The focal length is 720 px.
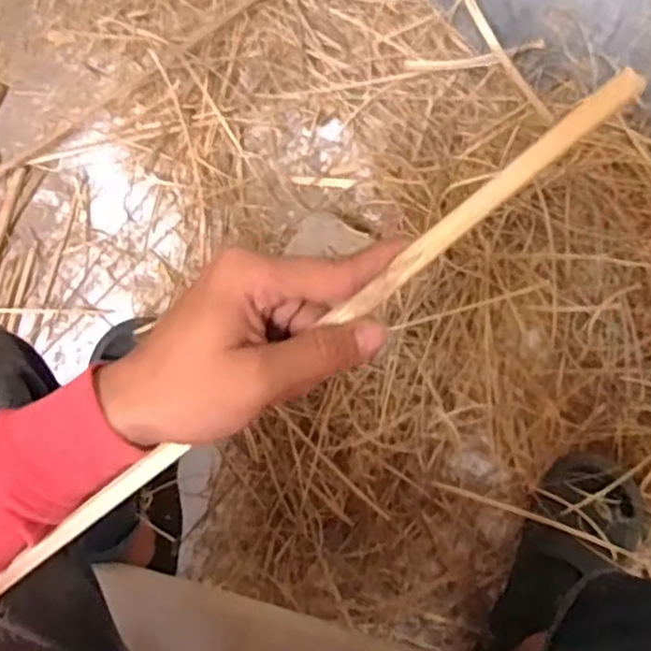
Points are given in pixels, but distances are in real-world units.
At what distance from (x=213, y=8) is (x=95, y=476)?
84.8 cm

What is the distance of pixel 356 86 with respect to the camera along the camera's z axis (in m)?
1.016

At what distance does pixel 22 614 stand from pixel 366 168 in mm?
732

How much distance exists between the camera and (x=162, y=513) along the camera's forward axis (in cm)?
78.4

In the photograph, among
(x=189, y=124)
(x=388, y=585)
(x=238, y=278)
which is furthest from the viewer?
(x=189, y=124)

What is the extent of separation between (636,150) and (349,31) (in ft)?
1.401

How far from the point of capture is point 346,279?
1.055 ft

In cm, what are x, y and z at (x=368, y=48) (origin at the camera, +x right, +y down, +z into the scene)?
(6.0, -38.8, 103.5)

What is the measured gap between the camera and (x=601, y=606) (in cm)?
62.8

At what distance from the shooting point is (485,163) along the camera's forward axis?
0.942 metres

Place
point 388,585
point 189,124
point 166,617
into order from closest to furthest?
point 166,617, point 388,585, point 189,124

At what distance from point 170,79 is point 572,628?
0.829m

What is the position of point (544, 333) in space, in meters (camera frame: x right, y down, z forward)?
(0.281, 0.011, 0.944)

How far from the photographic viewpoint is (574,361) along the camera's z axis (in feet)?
3.016

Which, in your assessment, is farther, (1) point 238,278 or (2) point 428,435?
(2) point 428,435

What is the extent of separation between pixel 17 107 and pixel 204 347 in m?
0.858

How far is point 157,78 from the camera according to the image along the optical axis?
100.9 cm

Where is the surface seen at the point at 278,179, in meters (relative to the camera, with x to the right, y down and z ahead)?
(-0.066, -0.200, 1.000)

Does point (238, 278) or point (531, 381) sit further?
point (531, 381)

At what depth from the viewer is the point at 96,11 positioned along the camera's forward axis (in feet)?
3.401

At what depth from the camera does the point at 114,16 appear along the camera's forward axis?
1.031 m

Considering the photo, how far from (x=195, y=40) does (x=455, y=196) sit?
16.42 inches
